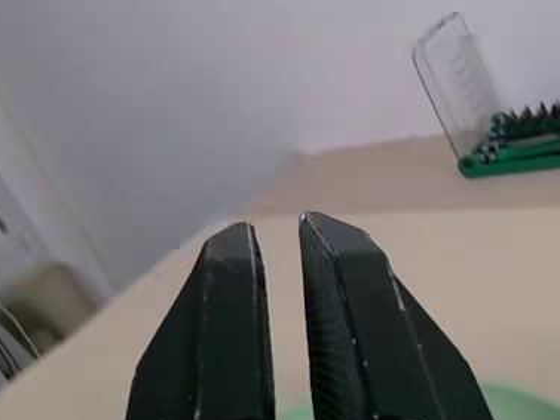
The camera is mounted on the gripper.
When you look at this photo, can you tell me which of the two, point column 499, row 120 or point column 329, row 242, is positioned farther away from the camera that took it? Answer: Point column 499, row 120
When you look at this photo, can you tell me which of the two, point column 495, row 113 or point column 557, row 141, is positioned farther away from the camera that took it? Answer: Point column 495, row 113
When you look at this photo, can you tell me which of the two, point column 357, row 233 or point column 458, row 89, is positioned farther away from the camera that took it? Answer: Point column 458, row 89
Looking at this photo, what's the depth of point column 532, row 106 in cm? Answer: Approximately 69.7 cm
